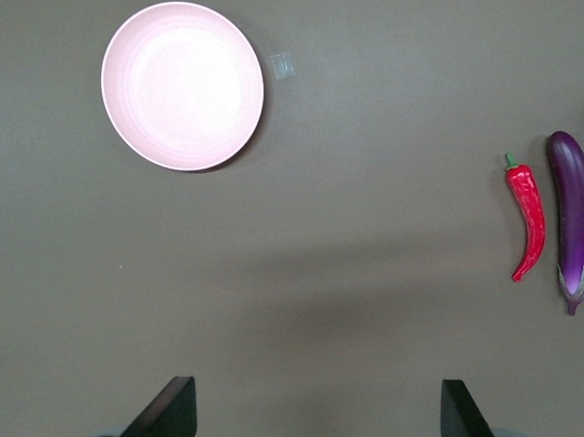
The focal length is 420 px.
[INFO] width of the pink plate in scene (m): 0.199
